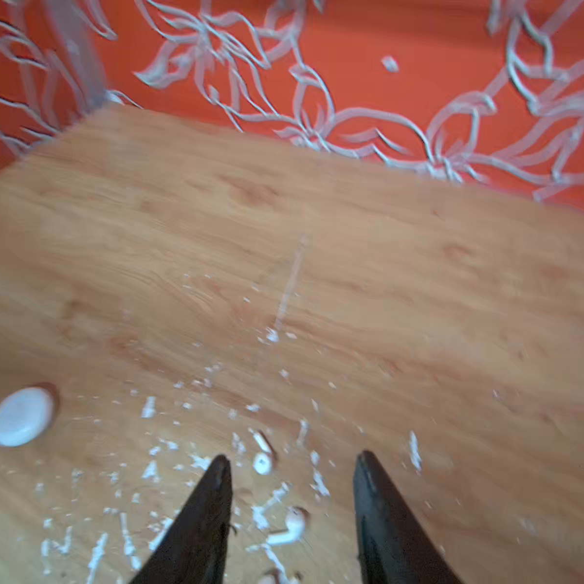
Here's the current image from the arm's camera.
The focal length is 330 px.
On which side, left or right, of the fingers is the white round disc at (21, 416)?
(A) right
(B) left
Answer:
B
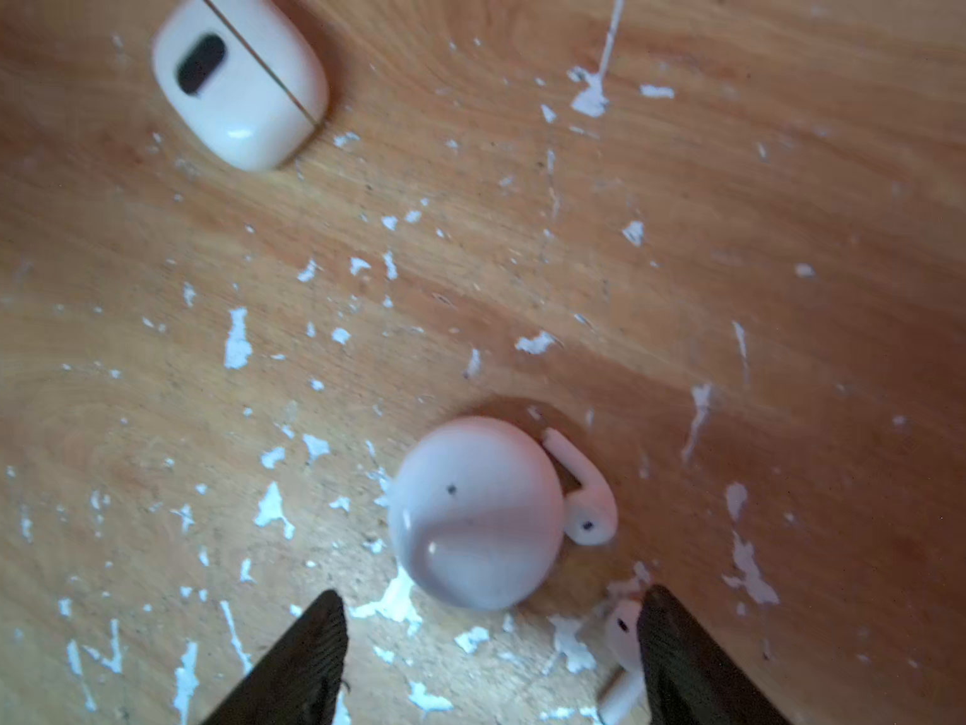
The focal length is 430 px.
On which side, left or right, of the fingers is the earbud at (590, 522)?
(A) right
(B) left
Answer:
A
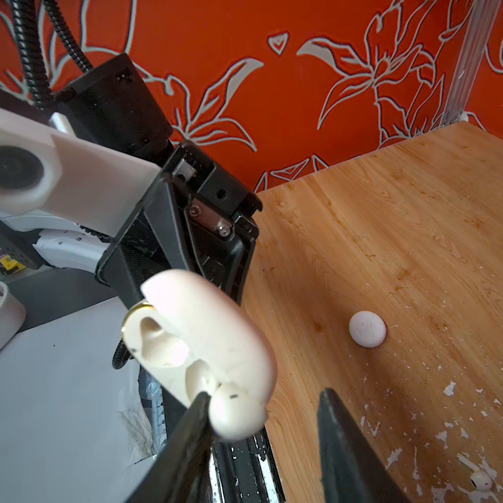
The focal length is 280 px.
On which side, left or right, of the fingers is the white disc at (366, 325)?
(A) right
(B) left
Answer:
A
